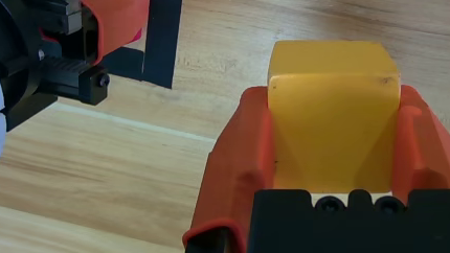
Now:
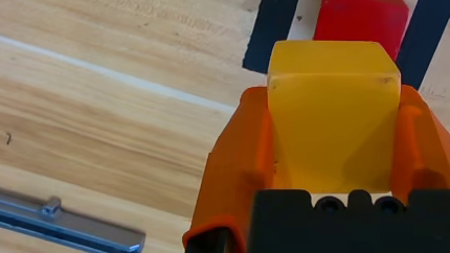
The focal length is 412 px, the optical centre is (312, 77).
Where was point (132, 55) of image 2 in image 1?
out of view
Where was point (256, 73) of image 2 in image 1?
hidden
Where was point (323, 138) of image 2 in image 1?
moved
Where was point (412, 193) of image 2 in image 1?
on the gripper
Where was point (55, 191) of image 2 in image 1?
out of view
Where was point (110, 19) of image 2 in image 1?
out of view
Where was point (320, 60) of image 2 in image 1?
moved
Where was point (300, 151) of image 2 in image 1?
moved
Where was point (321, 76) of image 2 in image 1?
moved
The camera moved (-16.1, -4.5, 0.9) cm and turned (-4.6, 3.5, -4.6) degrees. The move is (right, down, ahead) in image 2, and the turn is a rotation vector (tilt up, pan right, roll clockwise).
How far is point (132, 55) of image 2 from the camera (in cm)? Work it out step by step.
In image 1: out of view, so can't triangulate
Depth by eye ≈ 24.3 cm
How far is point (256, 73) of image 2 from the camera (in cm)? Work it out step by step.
In image 1: hidden, so can't triangulate
Depth by eye ≈ 24.2 cm
